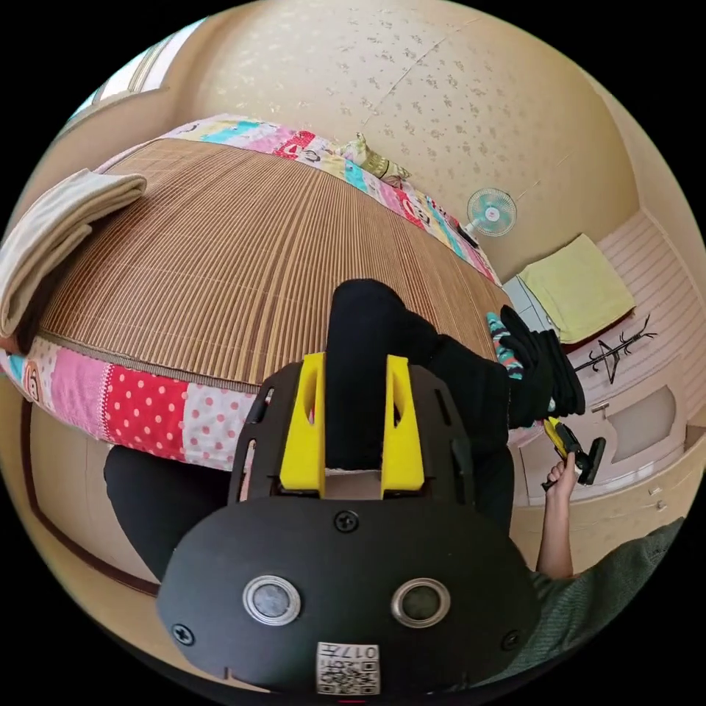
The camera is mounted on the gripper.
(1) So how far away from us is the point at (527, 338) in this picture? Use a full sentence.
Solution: From the lens, the point at (527, 338) is about 630 millimeters away.
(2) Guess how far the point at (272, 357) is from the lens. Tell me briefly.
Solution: The point at (272, 357) sits 273 millimeters from the camera.
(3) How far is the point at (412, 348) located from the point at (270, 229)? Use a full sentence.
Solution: A straight line from the point at (412, 348) to the point at (270, 229) would be 382 millimeters long.
